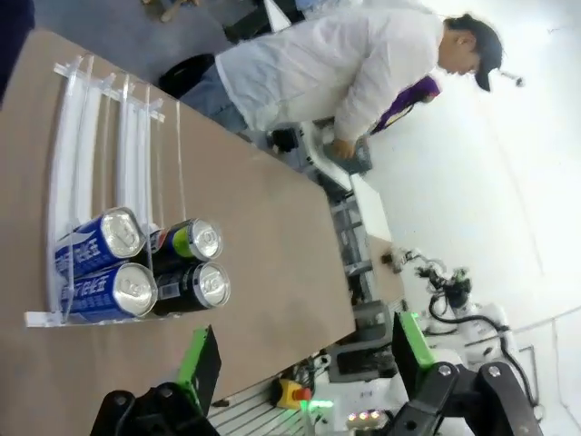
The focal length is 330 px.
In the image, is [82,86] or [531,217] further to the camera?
[531,217]

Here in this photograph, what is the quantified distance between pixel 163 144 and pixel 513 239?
4.065 metres

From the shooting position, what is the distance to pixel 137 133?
0.512 meters

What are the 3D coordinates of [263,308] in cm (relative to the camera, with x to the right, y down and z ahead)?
(-6.1, 18.9, 71.8)

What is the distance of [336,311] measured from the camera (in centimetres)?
109.5

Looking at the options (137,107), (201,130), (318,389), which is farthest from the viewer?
(318,389)

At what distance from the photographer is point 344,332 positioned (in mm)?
1101

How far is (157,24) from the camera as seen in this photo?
1.834m

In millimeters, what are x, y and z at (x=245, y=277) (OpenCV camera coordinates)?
(-97, 115, 690)

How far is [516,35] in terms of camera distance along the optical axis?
325.7 centimetres

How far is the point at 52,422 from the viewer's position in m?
0.253

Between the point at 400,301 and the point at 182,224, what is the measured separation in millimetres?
2938

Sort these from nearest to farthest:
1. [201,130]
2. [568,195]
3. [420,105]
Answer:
[201,130]
[568,195]
[420,105]

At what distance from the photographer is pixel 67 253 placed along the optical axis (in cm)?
30.9

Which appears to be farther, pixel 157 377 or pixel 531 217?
pixel 531 217

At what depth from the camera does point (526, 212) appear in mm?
3286

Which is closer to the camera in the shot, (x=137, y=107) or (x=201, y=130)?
(x=137, y=107)

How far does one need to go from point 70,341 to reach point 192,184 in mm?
378

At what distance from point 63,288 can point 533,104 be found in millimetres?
4703

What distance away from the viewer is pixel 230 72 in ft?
3.273

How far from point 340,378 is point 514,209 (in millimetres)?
2823

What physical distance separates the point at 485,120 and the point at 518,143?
52.7 centimetres

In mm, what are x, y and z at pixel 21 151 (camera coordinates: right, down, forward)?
(-343, -92, 311)
